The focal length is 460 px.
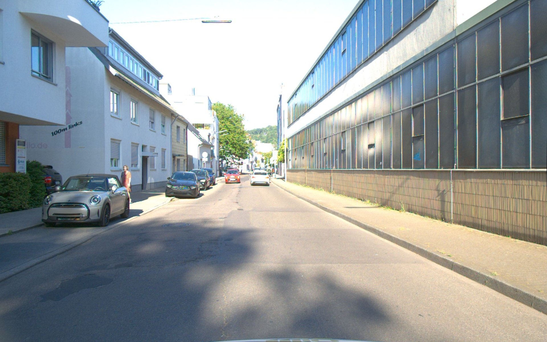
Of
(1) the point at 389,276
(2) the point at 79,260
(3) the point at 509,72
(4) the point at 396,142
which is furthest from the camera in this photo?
(4) the point at 396,142

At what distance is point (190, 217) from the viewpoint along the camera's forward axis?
15.8 meters

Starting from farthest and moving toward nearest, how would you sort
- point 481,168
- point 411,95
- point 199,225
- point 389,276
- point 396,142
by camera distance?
1. point 396,142
2. point 411,95
3. point 199,225
4. point 481,168
5. point 389,276

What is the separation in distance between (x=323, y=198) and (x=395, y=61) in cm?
886

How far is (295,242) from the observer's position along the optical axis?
9.82 metres

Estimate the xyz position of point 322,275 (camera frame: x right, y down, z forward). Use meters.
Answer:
(0.67, 1.53, 6.90)

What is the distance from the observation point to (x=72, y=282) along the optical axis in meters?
6.76

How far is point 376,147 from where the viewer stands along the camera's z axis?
739 inches

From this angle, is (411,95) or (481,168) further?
(411,95)

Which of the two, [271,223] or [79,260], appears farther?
[271,223]

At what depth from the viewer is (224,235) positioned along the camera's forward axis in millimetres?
10881

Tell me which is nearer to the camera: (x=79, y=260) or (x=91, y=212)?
(x=79, y=260)

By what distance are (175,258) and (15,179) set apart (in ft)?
34.6

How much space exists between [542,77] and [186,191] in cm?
1948

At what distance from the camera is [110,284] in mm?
6576

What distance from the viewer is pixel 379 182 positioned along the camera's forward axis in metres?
17.9

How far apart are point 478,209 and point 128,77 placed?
22.9 m

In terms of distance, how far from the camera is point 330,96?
27674 millimetres

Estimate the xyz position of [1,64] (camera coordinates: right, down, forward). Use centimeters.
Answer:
(-826, -295, 1376)

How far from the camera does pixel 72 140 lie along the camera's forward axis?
919 inches

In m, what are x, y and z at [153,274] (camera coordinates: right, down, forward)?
(-1.94, 1.57, 7.15)

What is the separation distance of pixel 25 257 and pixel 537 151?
32.5 ft

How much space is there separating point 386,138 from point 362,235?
6.74 m
